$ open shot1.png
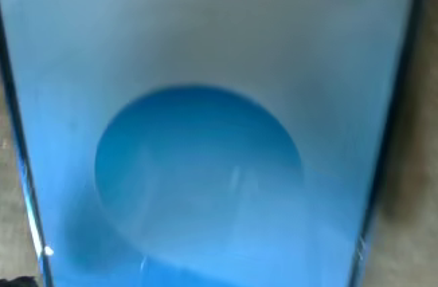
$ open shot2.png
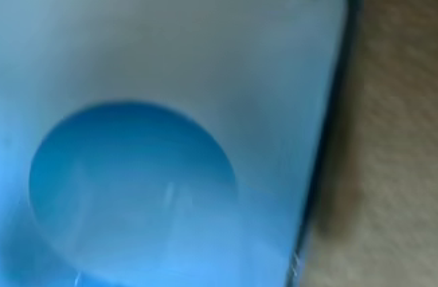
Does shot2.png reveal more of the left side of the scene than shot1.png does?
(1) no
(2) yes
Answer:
1
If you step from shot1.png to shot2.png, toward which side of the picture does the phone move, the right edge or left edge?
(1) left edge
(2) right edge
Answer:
1
